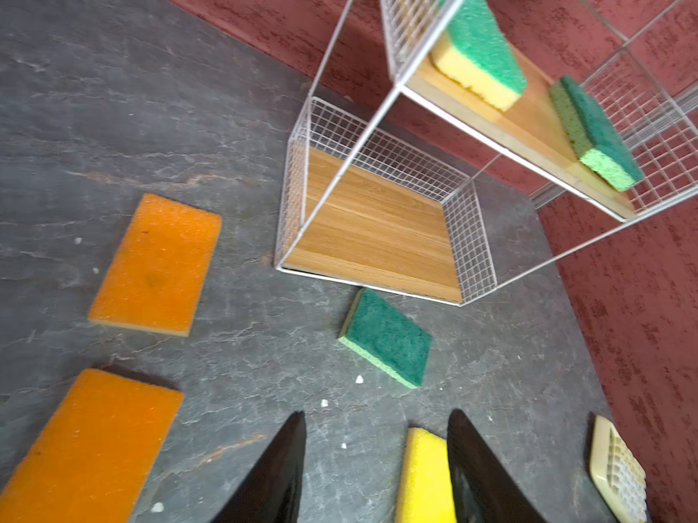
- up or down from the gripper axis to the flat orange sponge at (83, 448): down
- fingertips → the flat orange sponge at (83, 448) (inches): 8.9
